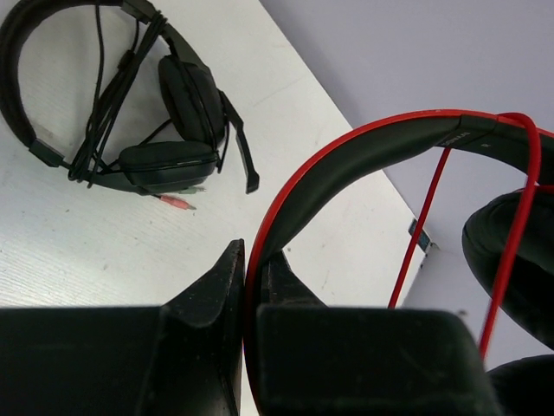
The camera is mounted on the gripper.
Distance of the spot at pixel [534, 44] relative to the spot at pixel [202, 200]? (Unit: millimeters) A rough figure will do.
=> About 354 millimeters
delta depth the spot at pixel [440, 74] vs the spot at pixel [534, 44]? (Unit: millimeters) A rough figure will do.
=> About 80 millimeters
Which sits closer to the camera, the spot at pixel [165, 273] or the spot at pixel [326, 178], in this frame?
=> The spot at pixel [326, 178]
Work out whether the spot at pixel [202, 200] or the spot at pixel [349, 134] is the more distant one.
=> The spot at pixel [202, 200]
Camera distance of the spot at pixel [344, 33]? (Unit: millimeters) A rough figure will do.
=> About 391 millimeters
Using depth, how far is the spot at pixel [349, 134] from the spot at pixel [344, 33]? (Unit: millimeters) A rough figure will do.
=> About 328 millimeters
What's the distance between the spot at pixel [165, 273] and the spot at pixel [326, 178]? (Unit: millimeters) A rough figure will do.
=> About 317 millimeters
